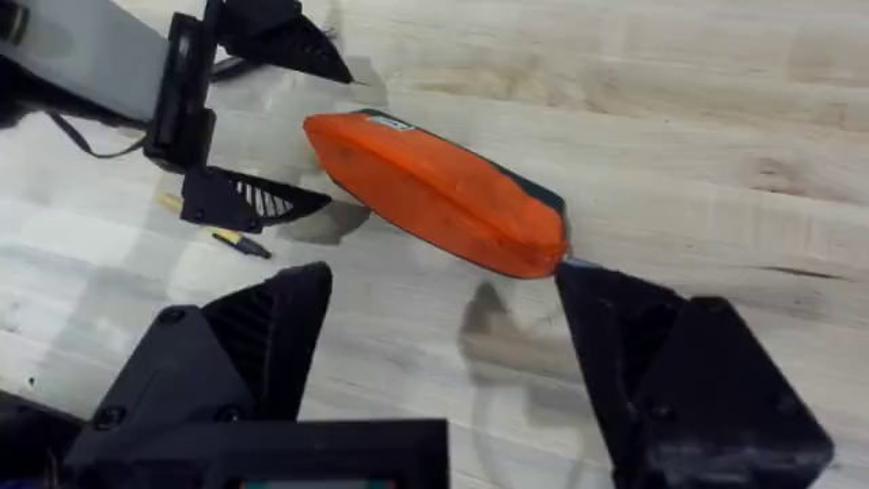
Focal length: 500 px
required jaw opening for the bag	83 mm
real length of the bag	224 mm
